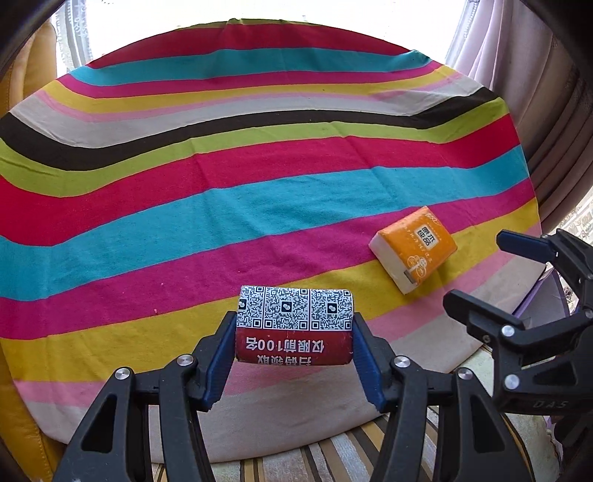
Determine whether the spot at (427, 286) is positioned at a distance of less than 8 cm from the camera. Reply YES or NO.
NO
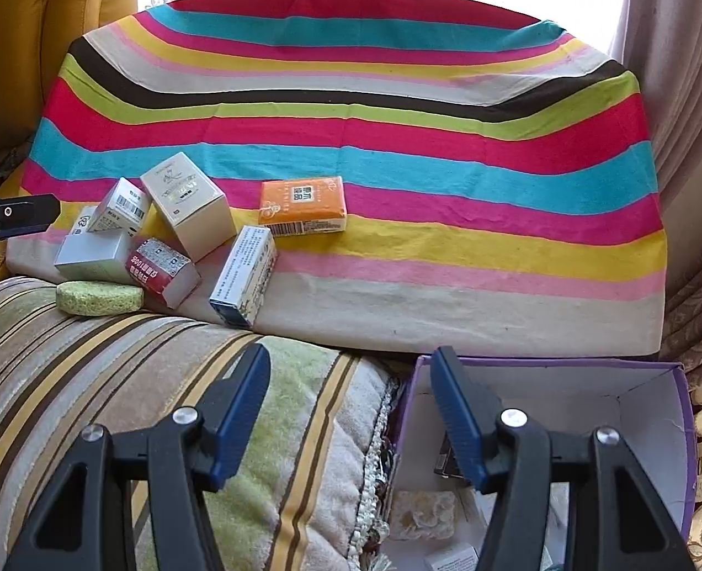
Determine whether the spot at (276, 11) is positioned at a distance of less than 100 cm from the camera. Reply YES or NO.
YES
